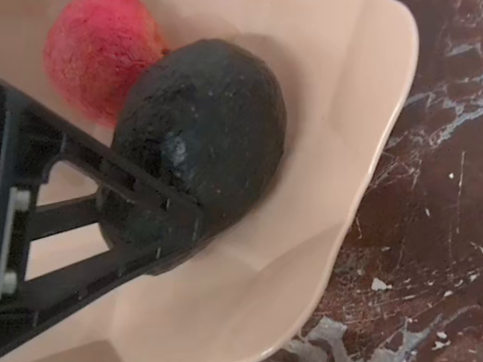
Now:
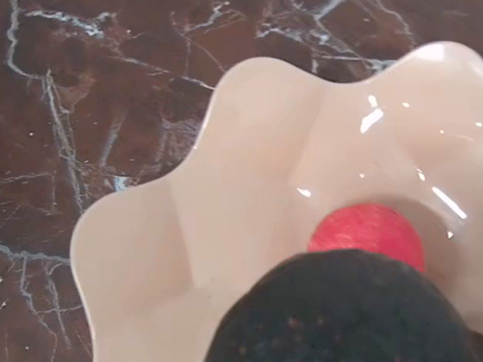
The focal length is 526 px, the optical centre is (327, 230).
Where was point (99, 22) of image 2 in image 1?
out of view
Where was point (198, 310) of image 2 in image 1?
out of view
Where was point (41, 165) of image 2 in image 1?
out of view
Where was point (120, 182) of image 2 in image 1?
out of view
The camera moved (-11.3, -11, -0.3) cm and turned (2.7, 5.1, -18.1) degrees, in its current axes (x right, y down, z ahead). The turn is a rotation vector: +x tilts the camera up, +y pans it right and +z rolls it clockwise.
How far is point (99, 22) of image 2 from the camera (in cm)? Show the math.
Match in image 1: out of view, so can't triangulate
Estimated depth ≈ 33.8 cm
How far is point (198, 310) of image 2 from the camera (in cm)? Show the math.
Match in image 1: out of view, so can't triangulate
Estimated depth ≈ 24.8 cm
